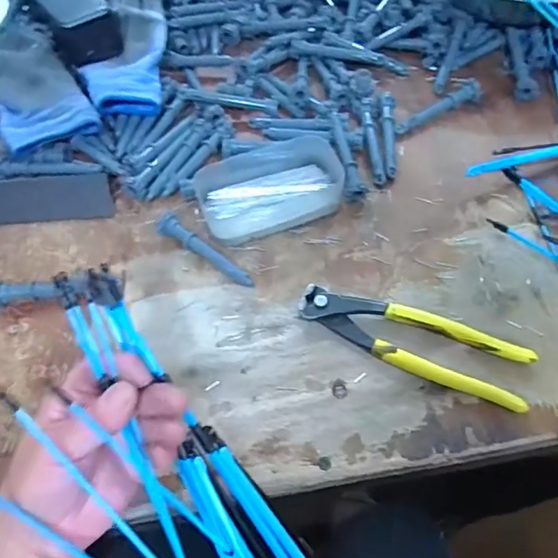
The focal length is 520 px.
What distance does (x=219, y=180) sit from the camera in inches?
17.62

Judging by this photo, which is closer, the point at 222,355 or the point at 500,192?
the point at 222,355

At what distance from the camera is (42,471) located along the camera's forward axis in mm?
265

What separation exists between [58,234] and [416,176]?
31.8cm

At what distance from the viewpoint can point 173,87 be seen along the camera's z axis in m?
0.516

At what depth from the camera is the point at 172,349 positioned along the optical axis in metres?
0.377

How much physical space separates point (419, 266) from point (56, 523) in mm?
302

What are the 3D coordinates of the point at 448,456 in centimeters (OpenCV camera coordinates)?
(11.0, 11.5, 33.3)

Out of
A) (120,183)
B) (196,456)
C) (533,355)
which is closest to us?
(196,456)

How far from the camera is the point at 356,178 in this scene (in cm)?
44.6

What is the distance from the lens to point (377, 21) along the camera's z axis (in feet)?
1.830

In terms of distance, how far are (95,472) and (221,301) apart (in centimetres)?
15.4

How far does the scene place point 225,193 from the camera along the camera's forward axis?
44.7 cm

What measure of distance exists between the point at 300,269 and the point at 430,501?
0.793 metres

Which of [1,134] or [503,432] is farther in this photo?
[1,134]

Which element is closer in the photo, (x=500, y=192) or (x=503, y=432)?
(x=503, y=432)

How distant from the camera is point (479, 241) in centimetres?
42.1

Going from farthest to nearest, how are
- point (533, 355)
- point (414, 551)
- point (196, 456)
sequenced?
point (414, 551) → point (533, 355) → point (196, 456)

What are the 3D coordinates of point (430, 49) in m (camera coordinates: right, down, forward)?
(0.157, -0.238, 0.535)

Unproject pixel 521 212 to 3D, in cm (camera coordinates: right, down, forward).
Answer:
(20.5, -5.6, 43.6)

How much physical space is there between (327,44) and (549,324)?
1.163 ft

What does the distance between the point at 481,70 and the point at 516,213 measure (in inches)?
7.77

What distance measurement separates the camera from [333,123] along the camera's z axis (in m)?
0.476
